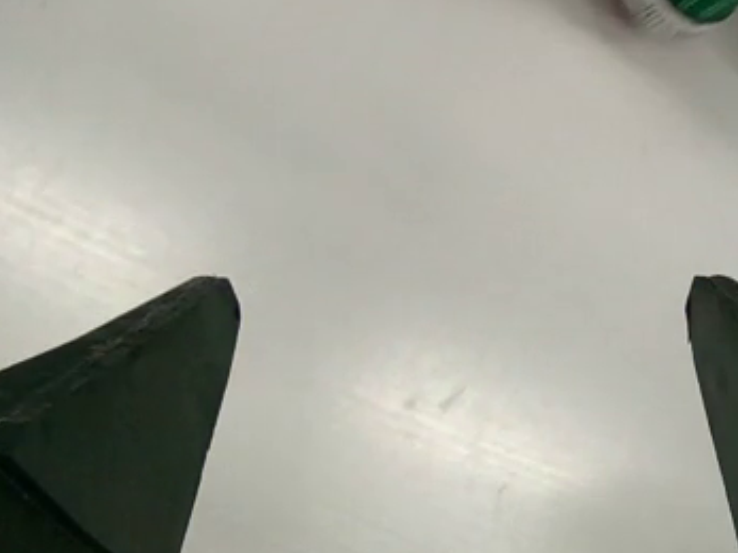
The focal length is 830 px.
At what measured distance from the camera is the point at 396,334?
0.386 meters

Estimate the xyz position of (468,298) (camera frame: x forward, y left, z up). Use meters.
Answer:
(0.399, -0.048, -0.010)

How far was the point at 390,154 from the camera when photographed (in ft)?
1.290

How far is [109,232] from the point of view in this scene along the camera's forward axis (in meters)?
0.353

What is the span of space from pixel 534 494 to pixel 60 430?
0.332m

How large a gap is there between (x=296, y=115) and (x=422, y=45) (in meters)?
0.075

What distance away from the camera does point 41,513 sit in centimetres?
9.7

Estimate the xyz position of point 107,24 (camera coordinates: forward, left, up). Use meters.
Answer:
(0.360, 0.109, 0.106)

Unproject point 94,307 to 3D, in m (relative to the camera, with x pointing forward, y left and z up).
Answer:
(0.349, 0.107, -0.011)

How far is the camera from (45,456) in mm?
97

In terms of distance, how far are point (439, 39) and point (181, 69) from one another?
125 millimetres

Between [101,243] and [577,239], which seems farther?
[577,239]

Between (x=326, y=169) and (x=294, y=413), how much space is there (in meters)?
0.108

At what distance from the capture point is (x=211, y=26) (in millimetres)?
373

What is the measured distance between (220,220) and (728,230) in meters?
0.280

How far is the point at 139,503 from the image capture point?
0.120m

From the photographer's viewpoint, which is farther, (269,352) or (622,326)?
(622,326)

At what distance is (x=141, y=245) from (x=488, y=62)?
188mm

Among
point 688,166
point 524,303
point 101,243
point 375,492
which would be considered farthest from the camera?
point 688,166

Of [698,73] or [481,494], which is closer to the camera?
[481,494]

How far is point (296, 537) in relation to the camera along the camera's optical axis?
14.36 inches

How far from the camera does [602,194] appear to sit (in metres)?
0.428

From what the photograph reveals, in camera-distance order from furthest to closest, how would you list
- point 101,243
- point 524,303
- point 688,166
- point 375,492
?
point 688,166 → point 524,303 → point 375,492 → point 101,243
